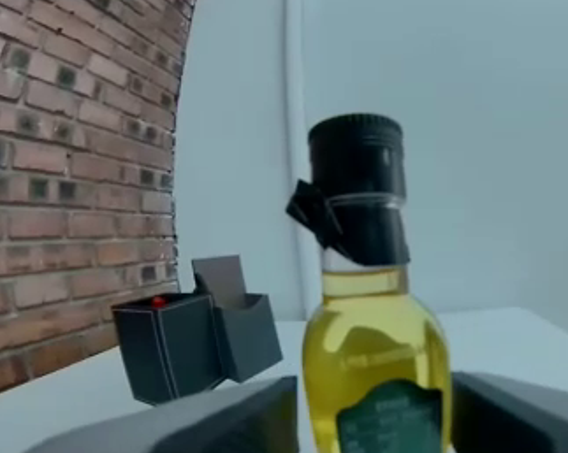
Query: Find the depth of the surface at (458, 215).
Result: Roughly 44.3cm.
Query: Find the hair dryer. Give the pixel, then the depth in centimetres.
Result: I don't see any hair dryer in this image.
